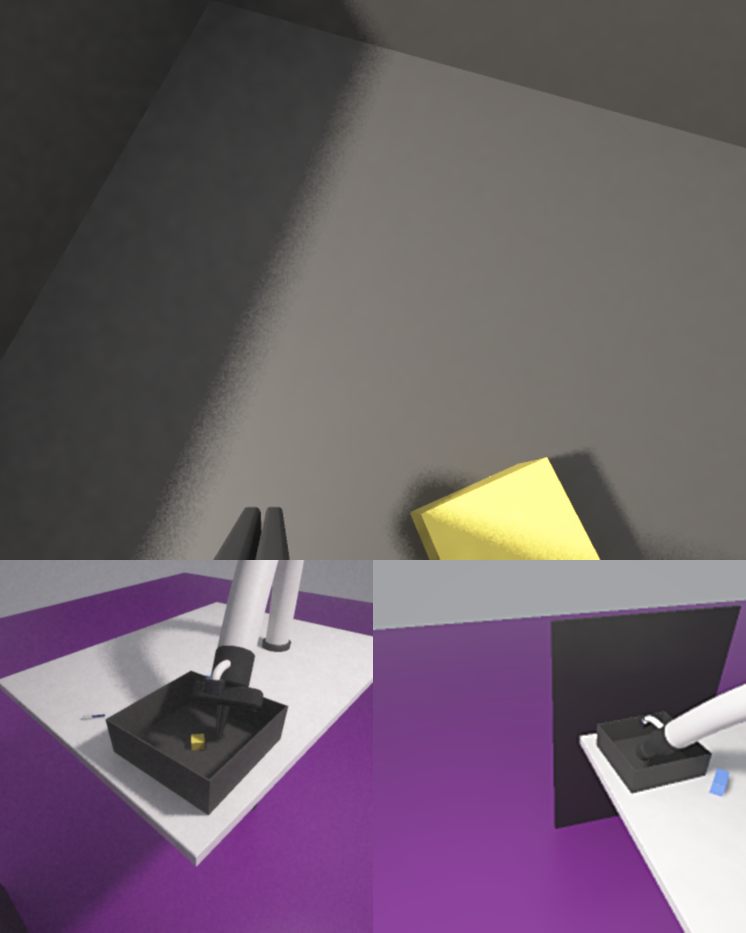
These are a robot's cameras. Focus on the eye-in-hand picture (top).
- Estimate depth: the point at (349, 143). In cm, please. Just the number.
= 15
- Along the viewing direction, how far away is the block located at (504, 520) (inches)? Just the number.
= 4
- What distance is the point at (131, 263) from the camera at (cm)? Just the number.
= 14
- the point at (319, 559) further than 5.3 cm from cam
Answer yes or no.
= yes
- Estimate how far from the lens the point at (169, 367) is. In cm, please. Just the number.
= 13
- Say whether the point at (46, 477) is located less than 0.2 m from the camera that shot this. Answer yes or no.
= yes
